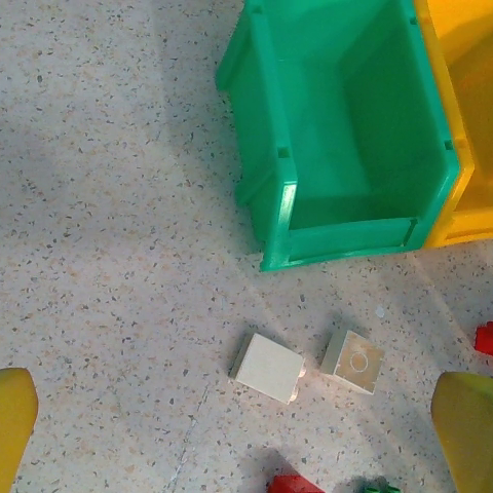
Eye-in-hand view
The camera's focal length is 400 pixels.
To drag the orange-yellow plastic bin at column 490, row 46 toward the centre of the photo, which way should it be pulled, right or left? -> left
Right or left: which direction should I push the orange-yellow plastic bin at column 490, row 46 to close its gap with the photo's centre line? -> left
